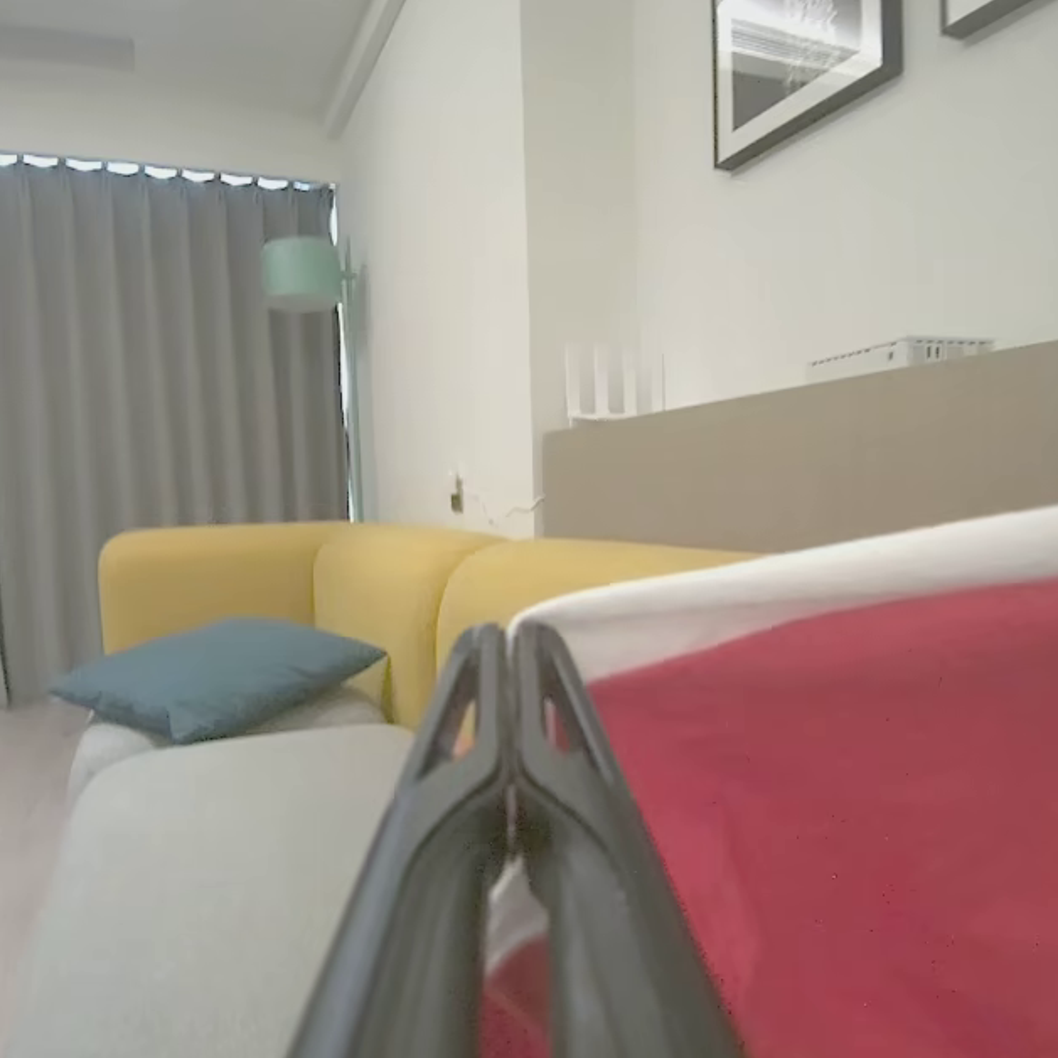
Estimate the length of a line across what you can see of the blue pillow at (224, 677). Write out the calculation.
Real size: about 49.0 cm
Edge pixels: (98, 715), (354, 640)
Size in pixels = sqrt((354 - 98)^2 + (715 - 640)^2) = 267 px
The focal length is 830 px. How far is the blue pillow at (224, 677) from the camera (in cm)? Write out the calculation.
Depth = focal length * real size / size in pixels = 830 * 49.0 / 267 = 152.3 cm
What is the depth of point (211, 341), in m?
3.366
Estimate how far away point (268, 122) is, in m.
3.380
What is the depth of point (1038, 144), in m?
1.010
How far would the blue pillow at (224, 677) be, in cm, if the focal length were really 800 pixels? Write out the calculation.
Depth = focal length * real size / size in pixels = 800 * 49.0 / 267 = 146.8 cm
